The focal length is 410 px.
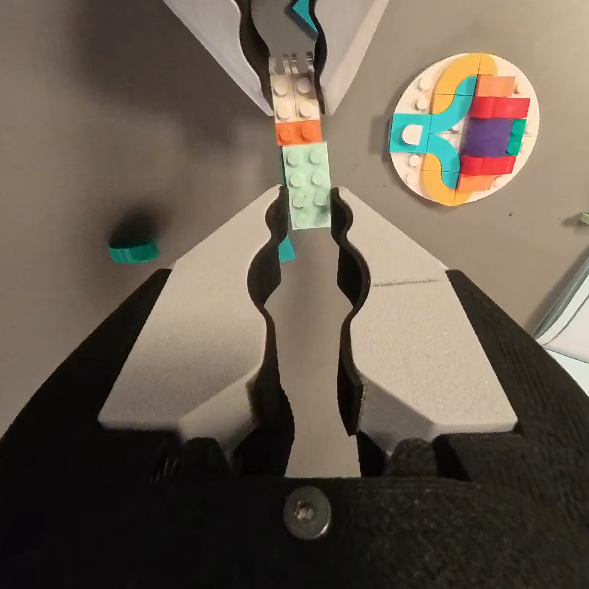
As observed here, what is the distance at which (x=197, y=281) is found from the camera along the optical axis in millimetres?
94

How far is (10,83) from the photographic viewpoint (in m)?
0.161

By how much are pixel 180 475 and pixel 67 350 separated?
201 millimetres

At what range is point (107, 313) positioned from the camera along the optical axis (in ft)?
0.730

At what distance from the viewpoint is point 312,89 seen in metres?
0.131

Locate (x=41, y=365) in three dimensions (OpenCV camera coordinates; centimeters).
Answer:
(-13.8, 3.5, 24.2)

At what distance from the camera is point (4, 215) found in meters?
0.193

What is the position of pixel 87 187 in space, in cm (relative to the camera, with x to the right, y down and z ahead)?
(-9.3, -5.1, 18.5)

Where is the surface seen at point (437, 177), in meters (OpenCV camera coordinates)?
(0.063, -0.053, 0.172)

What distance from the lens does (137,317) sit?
0.284 ft

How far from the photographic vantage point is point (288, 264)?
0.205m

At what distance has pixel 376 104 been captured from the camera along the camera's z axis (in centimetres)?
16.1

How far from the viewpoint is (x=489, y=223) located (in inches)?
7.47

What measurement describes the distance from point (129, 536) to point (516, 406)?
0.058 m
